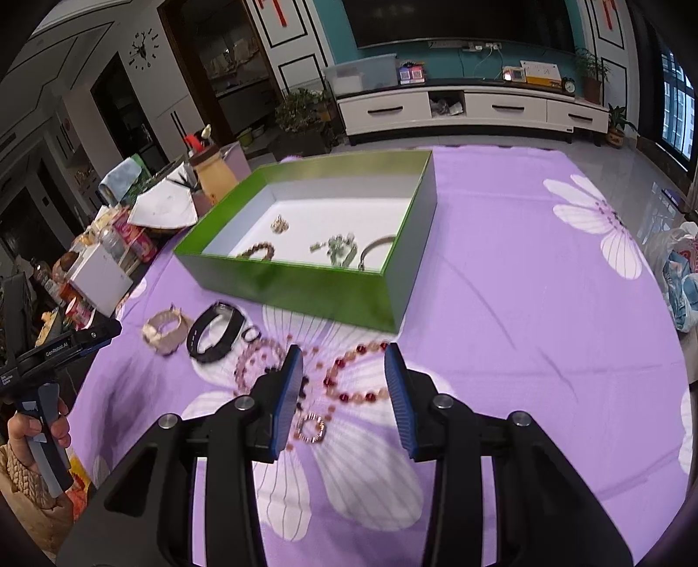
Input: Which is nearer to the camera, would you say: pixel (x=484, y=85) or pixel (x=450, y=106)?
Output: pixel (x=484, y=85)
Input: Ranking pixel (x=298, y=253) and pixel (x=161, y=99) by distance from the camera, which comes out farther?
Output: pixel (x=161, y=99)
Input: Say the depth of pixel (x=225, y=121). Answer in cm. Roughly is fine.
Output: 227
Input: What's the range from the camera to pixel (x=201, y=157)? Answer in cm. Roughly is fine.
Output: 39
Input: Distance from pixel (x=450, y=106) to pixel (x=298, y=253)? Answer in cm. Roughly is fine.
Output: 176
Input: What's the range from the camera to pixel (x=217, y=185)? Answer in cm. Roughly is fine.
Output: 43
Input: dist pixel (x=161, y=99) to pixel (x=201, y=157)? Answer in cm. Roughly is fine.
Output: 282
